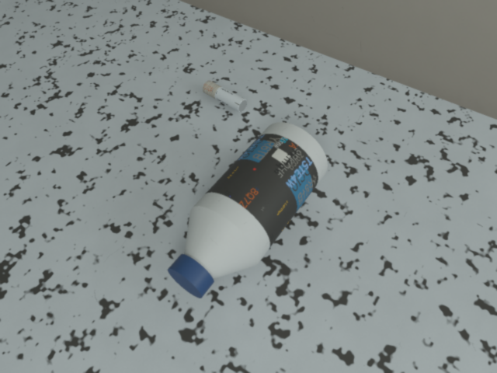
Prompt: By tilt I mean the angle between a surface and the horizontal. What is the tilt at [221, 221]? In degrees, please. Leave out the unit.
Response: 33

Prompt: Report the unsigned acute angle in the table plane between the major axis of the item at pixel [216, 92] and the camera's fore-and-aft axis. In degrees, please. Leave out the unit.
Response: 49

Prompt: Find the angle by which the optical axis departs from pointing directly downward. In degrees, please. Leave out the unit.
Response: 36

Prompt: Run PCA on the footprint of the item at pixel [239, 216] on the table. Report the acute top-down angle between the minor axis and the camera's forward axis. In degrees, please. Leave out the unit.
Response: 55

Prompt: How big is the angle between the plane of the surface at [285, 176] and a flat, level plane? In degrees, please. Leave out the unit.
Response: 34

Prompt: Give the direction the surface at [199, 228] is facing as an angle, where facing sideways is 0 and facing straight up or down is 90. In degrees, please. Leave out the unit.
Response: 51

